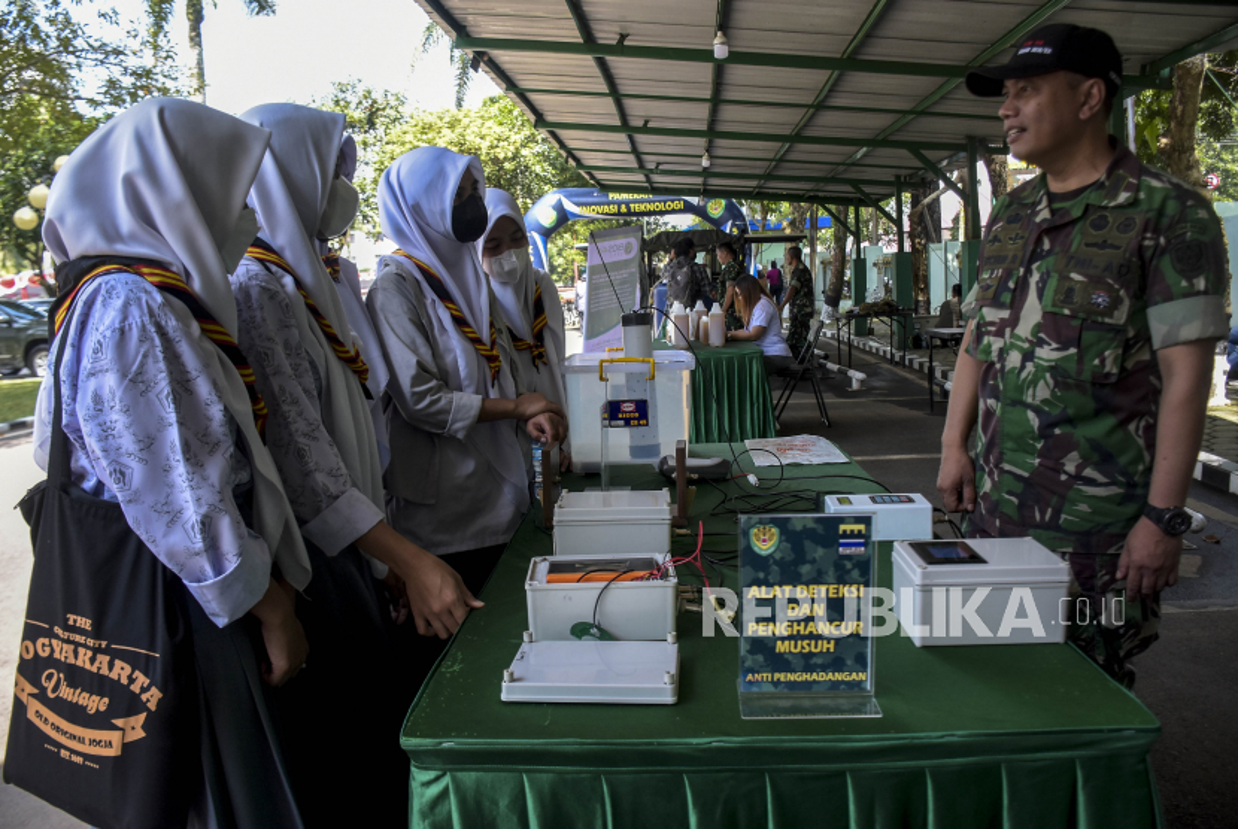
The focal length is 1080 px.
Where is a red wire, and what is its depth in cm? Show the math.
Location: (691, 559)
Opposite edges: (660, 577), (704, 524)
Apparent size = √((704 − 660)² + (577 − 524)²) = 69 px
Actual size ≈ 12.7 cm
Distance from the camera = focal length × actual size ÷ apparent size = 1080 × 12.7 ÷ 69 = 198.8 cm
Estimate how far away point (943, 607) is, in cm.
156.7
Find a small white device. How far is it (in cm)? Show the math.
Location: (594, 673)
Opposite edges: (503, 674), (677, 671)
Apparent size = √((677 − 503)² + (674 − 671)²) = 174 px
Actual size ≈ 23.7 cm
Distance from the camera = focal length × actual size ÷ apparent size = 1080 × 23.7 ÷ 174 = 147.1 cm
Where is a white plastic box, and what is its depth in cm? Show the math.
Location: (1004, 598)
Opposite edges: (894, 589), (1067, 595)
Apparent size = √((1067 − 894)² + (595 − 589)²) = 173 px
Actual size ≈ 25.1 cm
Distance from the camera = focal length × actual size ÷ apparent size = 1080 × 25.1 ÷ 173 = 156.7 cm
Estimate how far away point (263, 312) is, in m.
1.664
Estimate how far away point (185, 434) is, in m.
1.437
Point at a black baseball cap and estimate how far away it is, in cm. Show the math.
Location: (1053, 58)
Opposite edges: (967, 75), (1116, 48)
Apparent size = √((1116 − 967)² + (75 − 48)²) = 151 px
Actual size ≈ 26.3 cm
Distance from the camera = focal length × actual size ÷ apparent size = 1080 × 26.3 ÷ 151 = 188.1 cm
